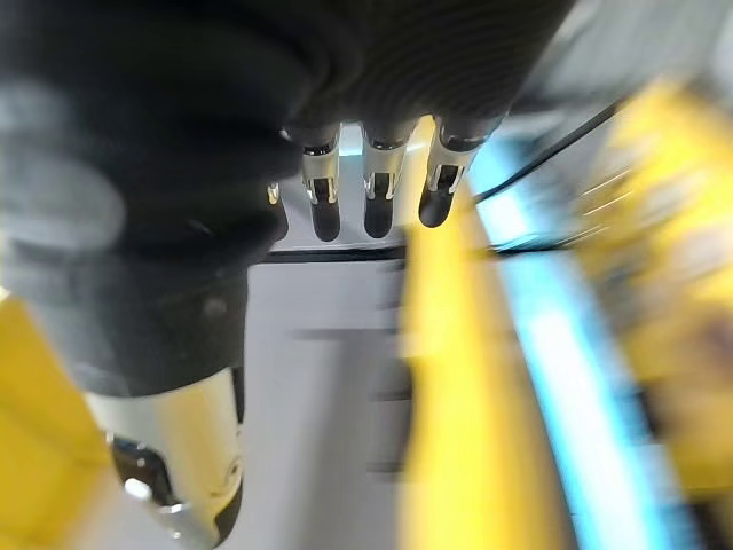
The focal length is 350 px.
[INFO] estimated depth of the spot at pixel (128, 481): 10 cm
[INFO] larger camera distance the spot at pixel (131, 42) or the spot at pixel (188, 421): the spot at pixel (188, 421)
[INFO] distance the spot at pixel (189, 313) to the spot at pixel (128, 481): 7 cm
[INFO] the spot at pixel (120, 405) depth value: 8 cm
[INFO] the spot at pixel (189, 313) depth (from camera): 7 cm
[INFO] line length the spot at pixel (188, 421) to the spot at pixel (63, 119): 7 cm
